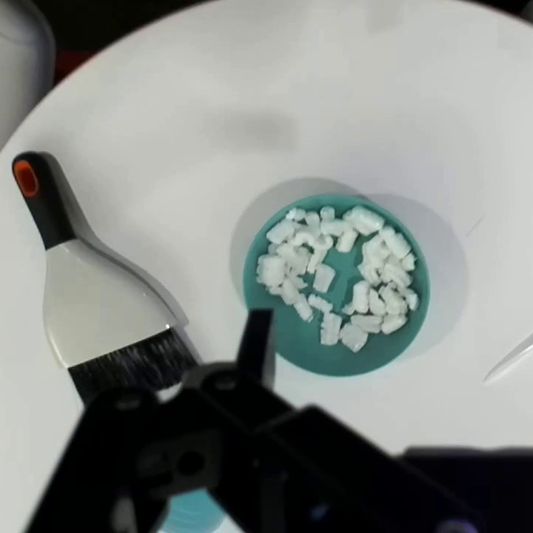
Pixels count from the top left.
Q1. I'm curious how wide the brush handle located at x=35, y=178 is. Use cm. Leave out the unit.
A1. 3.4

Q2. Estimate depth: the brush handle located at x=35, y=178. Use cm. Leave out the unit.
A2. 54.4

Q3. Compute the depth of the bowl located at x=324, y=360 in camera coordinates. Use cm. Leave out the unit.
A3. 57.2

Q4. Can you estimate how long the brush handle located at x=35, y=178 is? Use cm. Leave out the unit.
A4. 9.5

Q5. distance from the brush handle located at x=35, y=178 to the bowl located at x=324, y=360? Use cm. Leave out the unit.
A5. 34.6

